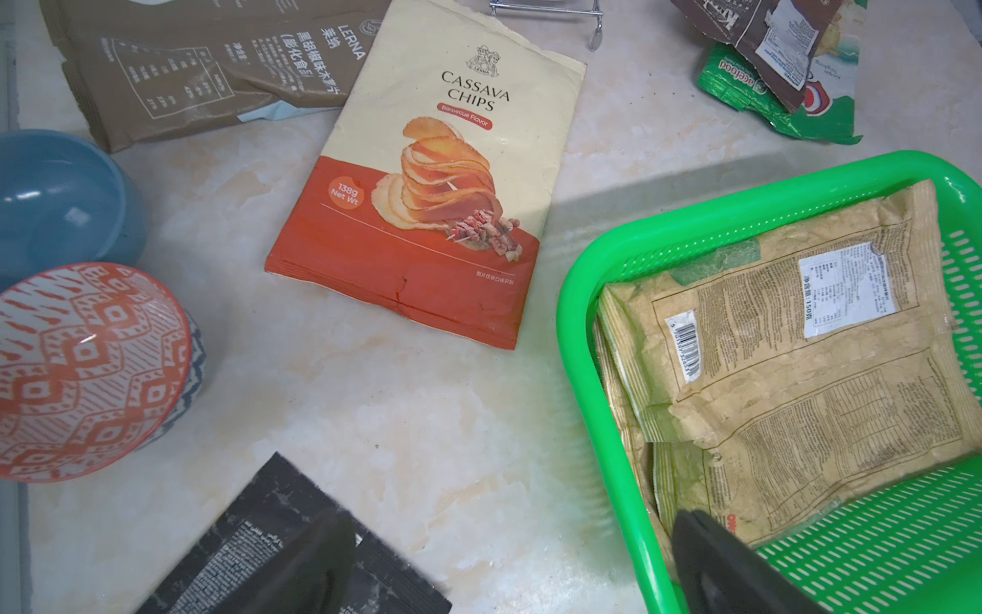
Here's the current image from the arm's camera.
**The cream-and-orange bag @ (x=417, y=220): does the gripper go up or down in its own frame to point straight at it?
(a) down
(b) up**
(b)

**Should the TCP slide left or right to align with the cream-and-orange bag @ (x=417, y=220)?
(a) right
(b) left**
(b)

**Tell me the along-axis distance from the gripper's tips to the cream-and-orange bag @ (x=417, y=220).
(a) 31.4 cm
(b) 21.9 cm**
(b)

